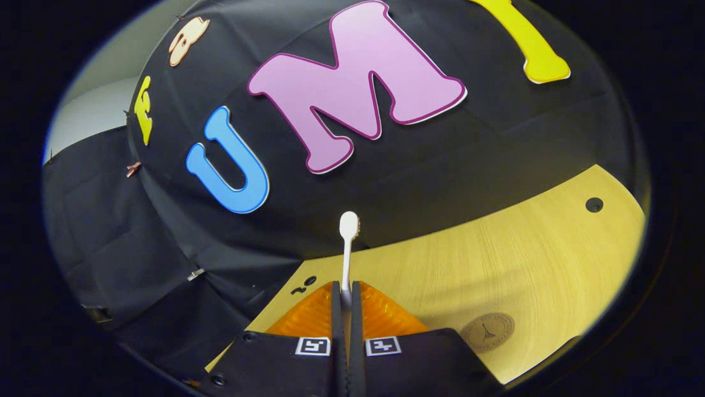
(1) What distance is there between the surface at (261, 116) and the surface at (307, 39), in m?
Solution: 0.217
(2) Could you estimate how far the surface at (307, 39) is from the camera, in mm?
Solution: 271
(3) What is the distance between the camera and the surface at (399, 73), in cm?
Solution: 27.9
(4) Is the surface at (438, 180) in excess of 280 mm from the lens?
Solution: yes
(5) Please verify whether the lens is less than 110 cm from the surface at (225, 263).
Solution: yes
